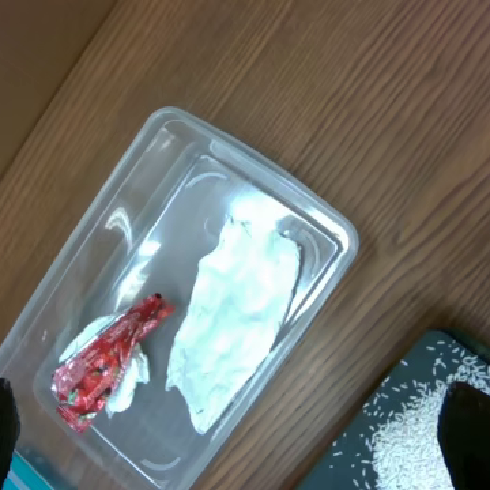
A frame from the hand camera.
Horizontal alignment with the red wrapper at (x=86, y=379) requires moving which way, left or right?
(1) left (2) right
1
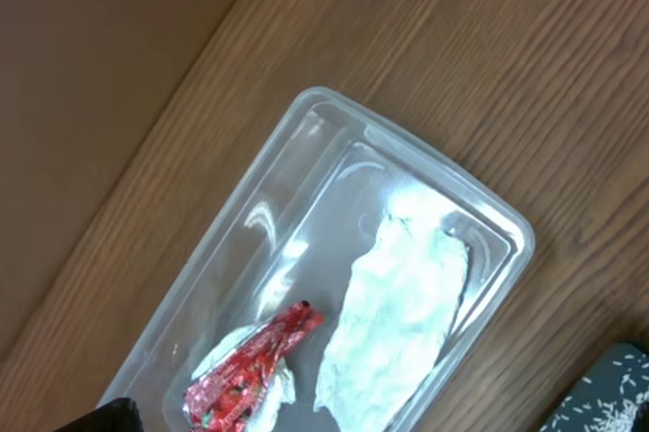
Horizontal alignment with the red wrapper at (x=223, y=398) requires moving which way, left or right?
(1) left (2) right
1
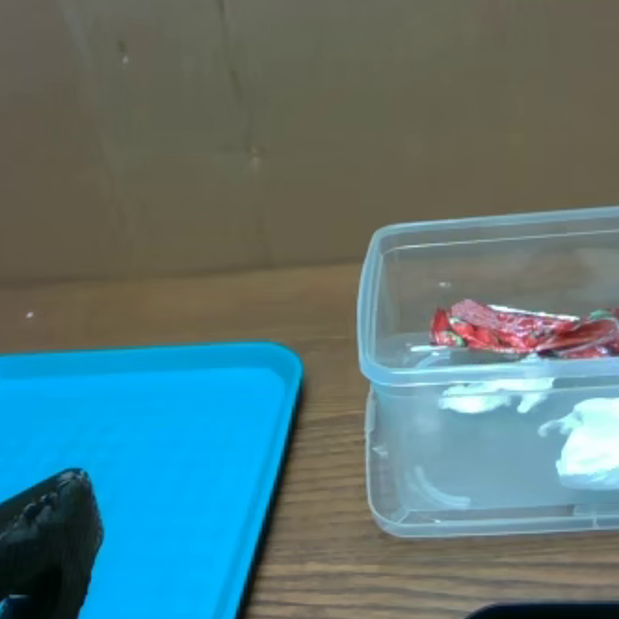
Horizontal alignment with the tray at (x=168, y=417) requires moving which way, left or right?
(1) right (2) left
2
